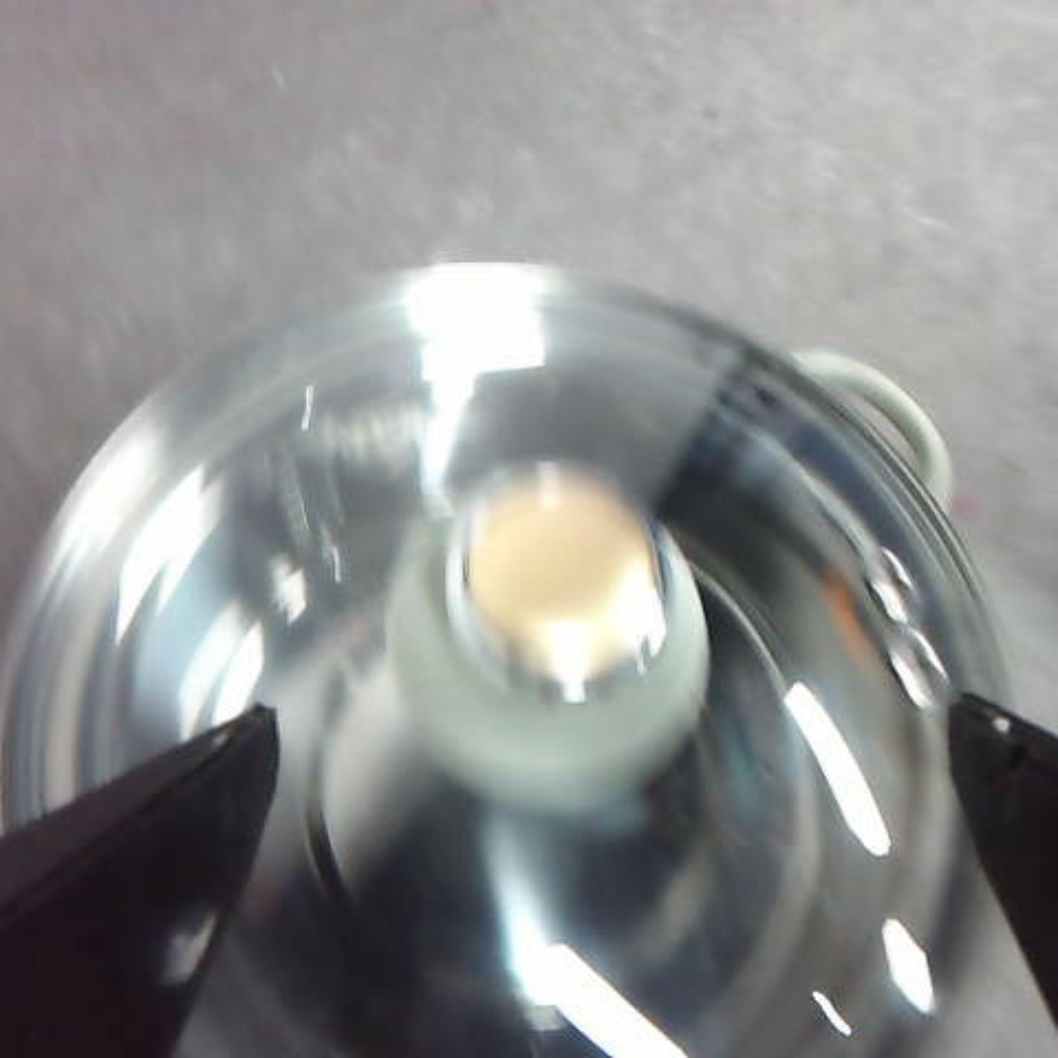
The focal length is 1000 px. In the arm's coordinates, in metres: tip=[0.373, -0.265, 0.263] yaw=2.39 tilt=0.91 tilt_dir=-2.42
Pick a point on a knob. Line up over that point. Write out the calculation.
Knob: pixel (554, 605)
Spot straight below the gripper: (539, 963)
Offset right in the image ≈ -0.005 m
Offset up in the image ≈ 0.047 m
Image right, in the arm's axes = (cos(yaw), sin(yaw)) = (cos(2.39), sin(2.39)) = (-0.731, 0.683)
Image up, in the arm's axes = (-sin(yaw), cos(yaw)) = (-0.683, -0.731)
Move = offset right * image right + offset up * image up = -0.005 * (-0.731, 0.683) + 0.047 * (-0.683, -0.731) = (-0.028, -0.038) m
Target = tip + move = (0.373, -0.265) + (-0.028, -0.038) = (0.345, -0.303) m
Distance to move = sqrt((-0.028)^2 + (-0.038)^2) = 0.047 m
Lined up before the move (within 0.02 m)? 0.047 >= 0.02, so no
